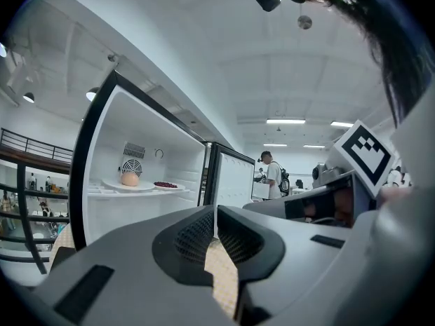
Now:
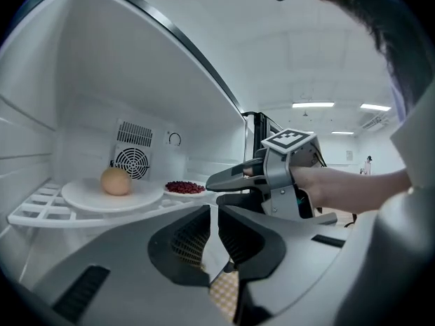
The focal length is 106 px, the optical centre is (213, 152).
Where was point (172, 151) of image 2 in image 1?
[157, 162]
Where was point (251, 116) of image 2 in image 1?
[209, 144]
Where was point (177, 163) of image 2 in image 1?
[160, 170]
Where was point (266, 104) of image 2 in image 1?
[242, 118]
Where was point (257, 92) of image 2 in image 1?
[235, 106]
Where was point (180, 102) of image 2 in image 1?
[165, 136]
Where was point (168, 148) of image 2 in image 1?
[154, 159]
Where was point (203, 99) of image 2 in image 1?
[178, 137]
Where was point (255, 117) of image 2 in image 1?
[211, 144]
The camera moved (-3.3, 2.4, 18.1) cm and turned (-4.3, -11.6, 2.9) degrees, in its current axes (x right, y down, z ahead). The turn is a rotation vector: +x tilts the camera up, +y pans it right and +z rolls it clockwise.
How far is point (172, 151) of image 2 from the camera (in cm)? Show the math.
In image 1: (157, 162)
Lens distortion: too large to triangulate
Estimated depth ~ 32.8 cm
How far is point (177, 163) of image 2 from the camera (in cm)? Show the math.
In image 1: (160, 170)
Lens distortion: small
Without the rotation = (160, 170) rotated by (4.3, 11.6, -2.9) degrees = (186, 163)
Shift in x = 186 - 177 = 9 px, too small to triangulate
Estimated depth ~ 34.1 cm
